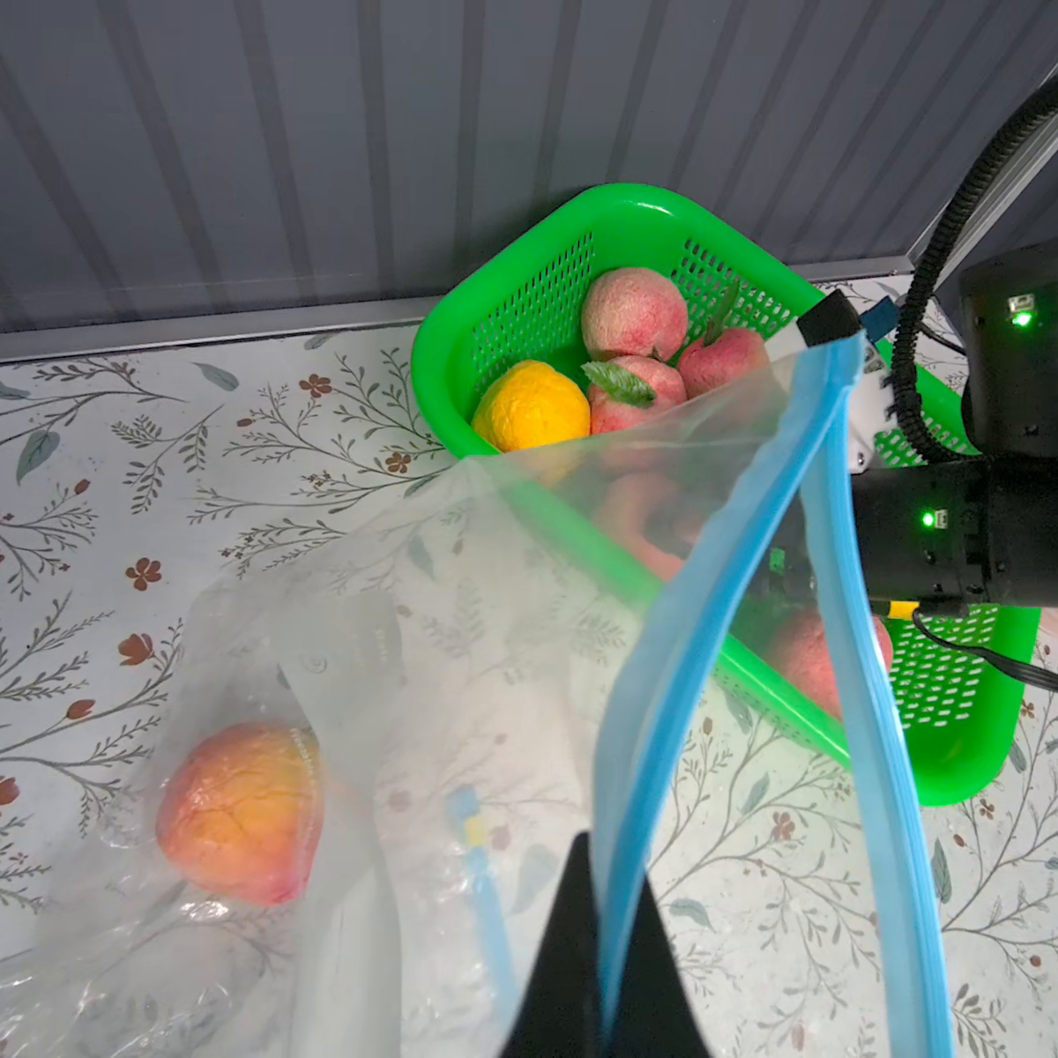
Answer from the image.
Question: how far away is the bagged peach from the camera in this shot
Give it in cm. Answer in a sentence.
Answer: The camera is 25.6 centimeters from the bagged peach.

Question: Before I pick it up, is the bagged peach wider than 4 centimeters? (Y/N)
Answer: Y

